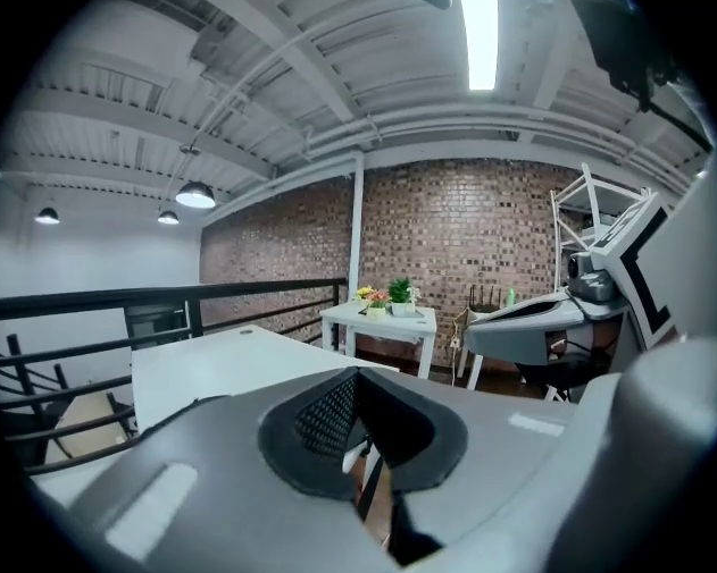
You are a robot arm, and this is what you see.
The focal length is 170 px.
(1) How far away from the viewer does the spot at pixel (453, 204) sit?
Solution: ~154 centimetres
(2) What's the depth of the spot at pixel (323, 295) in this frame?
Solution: ~230 centimetres
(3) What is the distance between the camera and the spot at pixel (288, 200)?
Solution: ~253 centimetres
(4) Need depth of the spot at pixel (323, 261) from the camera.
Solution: ~227 centimetres
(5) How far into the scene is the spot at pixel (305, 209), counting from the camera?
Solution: ~238 centimetres
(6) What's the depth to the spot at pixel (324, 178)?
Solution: ~220 centimetres
